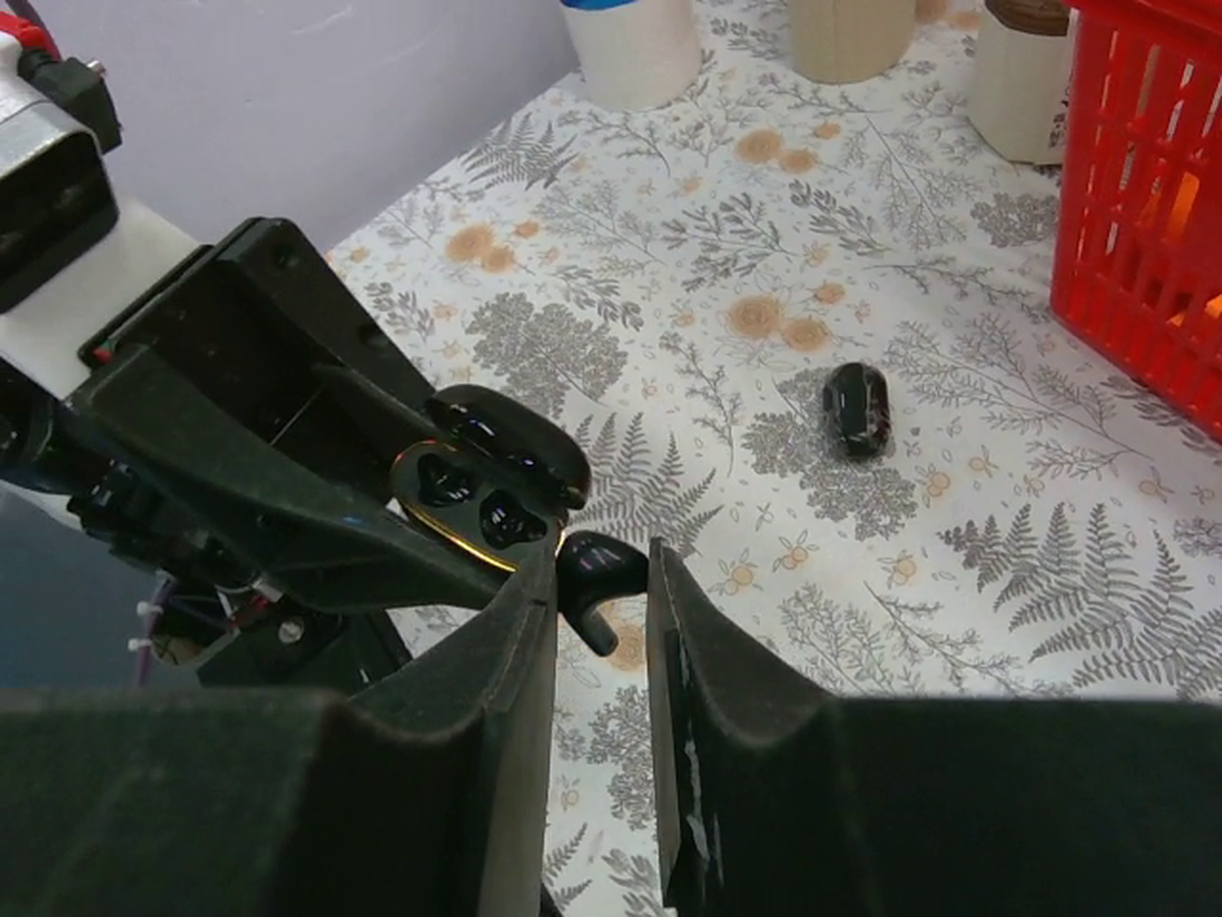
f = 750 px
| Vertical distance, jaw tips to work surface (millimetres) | 304 |
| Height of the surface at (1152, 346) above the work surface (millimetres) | 42 |
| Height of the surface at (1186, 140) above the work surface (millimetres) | 174 |
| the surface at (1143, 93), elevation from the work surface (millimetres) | 186 |
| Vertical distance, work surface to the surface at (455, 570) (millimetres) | 263 |
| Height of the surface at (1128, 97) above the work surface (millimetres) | 181 |
